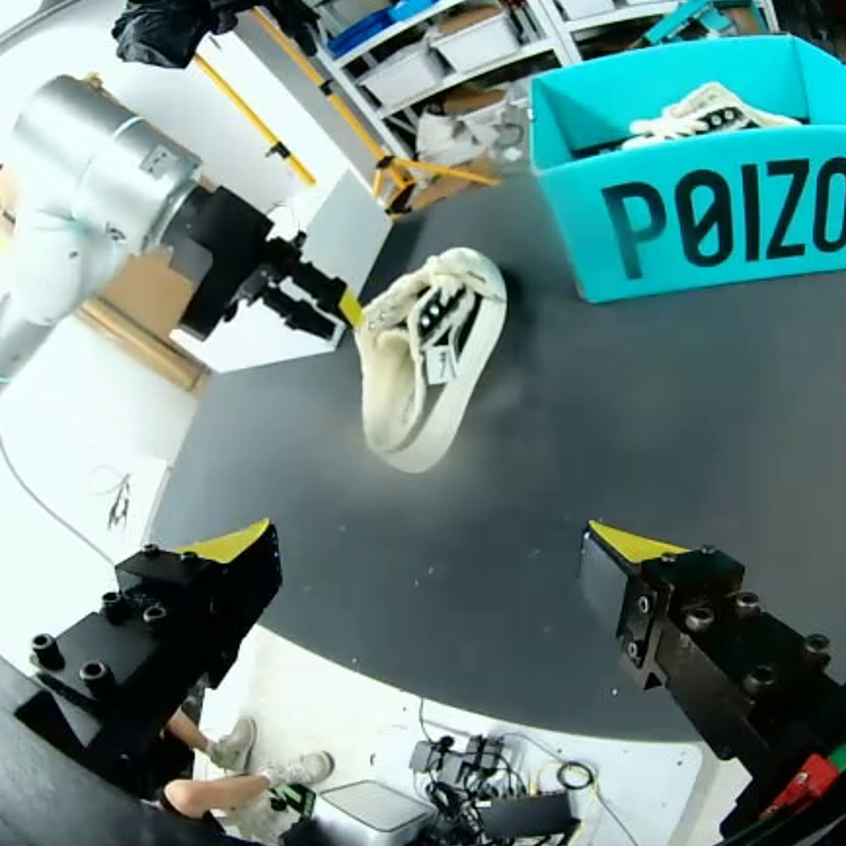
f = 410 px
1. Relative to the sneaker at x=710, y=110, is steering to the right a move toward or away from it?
toward
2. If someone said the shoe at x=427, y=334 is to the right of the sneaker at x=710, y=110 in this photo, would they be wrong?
yes
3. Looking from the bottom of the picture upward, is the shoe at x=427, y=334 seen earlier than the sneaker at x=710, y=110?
yes
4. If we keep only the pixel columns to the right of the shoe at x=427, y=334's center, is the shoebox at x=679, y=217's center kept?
yes
